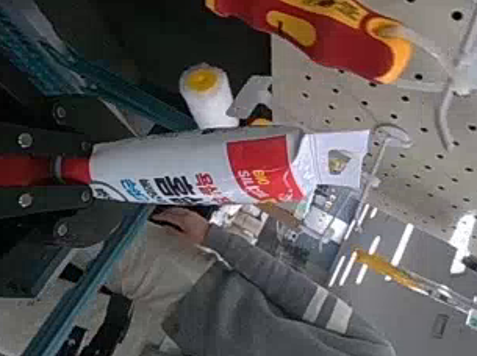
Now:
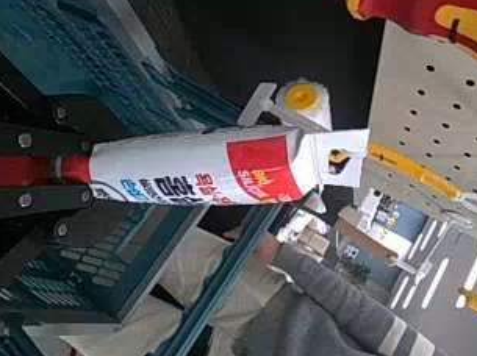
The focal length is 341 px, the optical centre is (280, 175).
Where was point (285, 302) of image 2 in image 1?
[215, 279]
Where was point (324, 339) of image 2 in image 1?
[253, 311]
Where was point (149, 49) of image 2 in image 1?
[44, 28]
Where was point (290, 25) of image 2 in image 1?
[195, 12]
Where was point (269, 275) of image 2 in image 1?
[200, 255]
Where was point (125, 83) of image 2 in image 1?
[28, 61]
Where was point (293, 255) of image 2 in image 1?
[222, 234]
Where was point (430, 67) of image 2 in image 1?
hidden
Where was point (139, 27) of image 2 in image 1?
[34, 8]
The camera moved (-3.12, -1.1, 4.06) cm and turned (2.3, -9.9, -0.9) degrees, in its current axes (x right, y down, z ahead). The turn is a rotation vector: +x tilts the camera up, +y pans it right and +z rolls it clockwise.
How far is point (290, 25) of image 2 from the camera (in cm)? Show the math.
Match in image 1: (195, 12)
Lens distortion: small
With the camera's turn undone = (195, 12) rotated by (-2.3, 9.9, 0.9) degrees = (259, 32)
Parallax in x = 259 - 290 = -31 px
Pixels from centre = 259 - 280 = -21 px
Depth = (focal length * move right - pixels from centre * move ahead) / parallax = (341 * (-3.12) - (-21) * 4.06) / (-31) = (-1063.92 - (-85.26)) / (-31) = -978.66 / (-31) = 31.6 cm
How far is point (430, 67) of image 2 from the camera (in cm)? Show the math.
Match in image 1: hidden, so can't triangulate
Estimated depth ~ 24.9 cm
